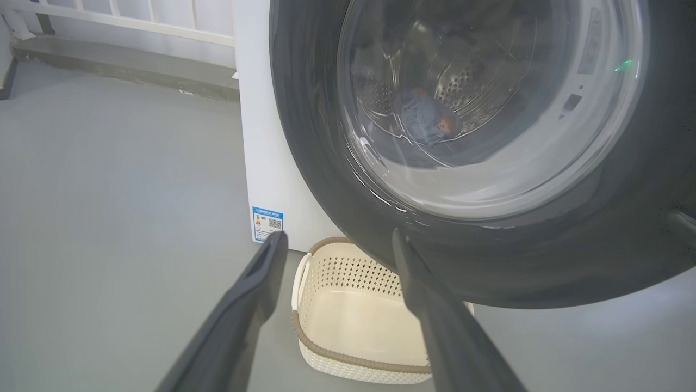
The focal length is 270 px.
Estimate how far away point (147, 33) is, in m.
1.025
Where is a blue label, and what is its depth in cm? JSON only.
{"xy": [266, 221], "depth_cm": 55.4}
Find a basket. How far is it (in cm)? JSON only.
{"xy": [353, 316], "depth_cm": 52.8}
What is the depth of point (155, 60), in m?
1.043
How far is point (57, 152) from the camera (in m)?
0.694
